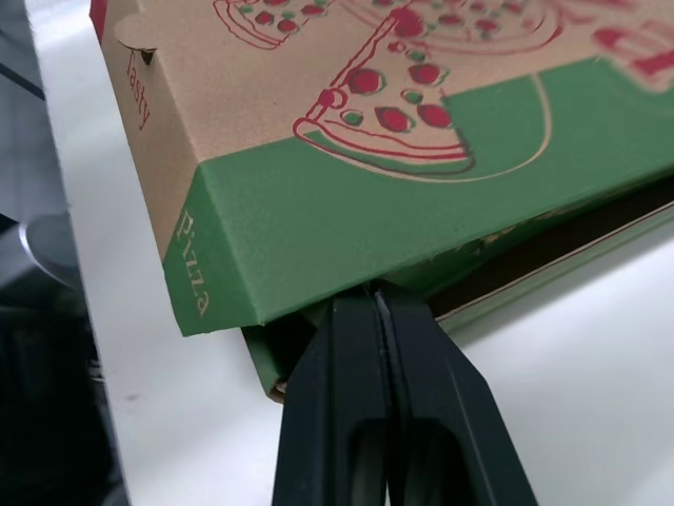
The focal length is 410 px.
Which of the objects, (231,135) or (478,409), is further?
(231,135)

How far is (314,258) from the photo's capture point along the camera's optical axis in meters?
0.093

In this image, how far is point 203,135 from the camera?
0.109 meters

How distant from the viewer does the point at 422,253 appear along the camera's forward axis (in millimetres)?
97

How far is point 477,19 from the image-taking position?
14.8cm

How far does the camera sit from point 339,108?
0.119 meters

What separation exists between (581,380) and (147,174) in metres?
0.168

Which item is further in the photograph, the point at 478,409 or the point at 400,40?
the point at 400,40

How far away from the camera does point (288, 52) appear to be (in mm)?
128

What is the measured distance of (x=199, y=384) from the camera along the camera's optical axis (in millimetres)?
169

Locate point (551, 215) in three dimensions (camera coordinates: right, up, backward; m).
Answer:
(0.060, 0.011, -0.116)

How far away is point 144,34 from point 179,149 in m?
0.043

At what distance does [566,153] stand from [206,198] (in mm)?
99

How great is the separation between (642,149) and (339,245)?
0.101m

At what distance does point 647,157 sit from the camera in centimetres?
12.3

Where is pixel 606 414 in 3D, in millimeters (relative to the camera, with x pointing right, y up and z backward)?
(94, -56, -144)

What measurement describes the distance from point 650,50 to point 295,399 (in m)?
0.176

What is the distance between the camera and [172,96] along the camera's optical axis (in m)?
0.115

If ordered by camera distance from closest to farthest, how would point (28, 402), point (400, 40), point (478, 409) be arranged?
point (478, 409) < point (400, 40) < point (28, 402)

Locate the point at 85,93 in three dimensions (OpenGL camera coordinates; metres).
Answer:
(-0.159, 0.102, -0.256)

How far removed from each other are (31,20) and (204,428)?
1.060ft

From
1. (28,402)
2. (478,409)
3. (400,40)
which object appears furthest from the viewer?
(28,402)

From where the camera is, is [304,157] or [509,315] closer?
[304,157]
